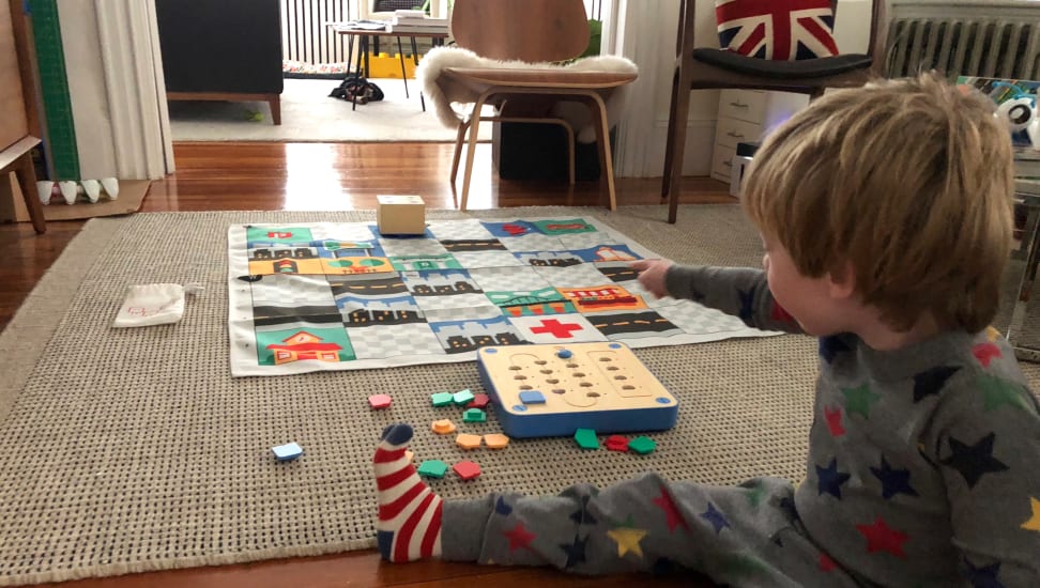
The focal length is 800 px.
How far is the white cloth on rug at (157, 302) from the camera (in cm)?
144.7
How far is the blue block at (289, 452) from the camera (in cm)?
99.0
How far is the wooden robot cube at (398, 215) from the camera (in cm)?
197.6
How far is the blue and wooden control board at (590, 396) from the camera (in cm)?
113.6
